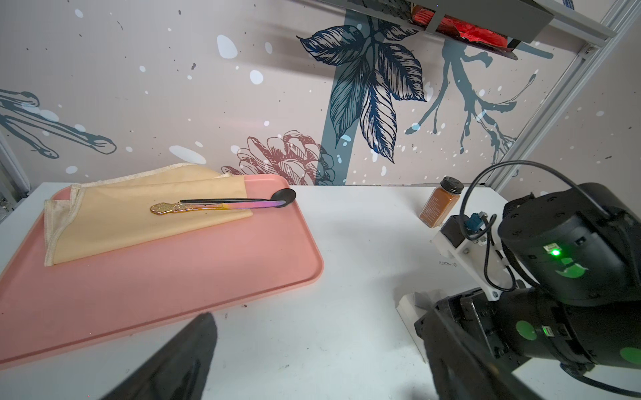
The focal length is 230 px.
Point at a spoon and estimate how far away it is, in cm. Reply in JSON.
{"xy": [283, 197], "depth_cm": 46.0}
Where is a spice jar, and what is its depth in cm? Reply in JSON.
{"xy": [446, 195], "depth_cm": 46.9}
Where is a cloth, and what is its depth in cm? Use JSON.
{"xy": [105, 220], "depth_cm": 33.6}
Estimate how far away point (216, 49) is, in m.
0.37
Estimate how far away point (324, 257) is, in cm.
38.8
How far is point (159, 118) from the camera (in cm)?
39.9
